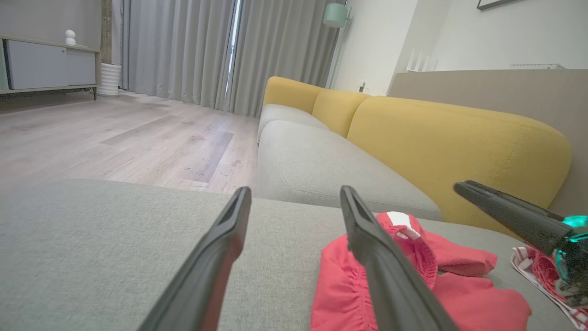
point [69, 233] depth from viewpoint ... 0.236 m
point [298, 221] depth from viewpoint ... 0.363 m
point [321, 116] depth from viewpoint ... 2.304 m
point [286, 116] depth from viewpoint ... 1.801 m
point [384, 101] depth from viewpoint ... 1.337 m
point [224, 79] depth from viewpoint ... 3.263 m
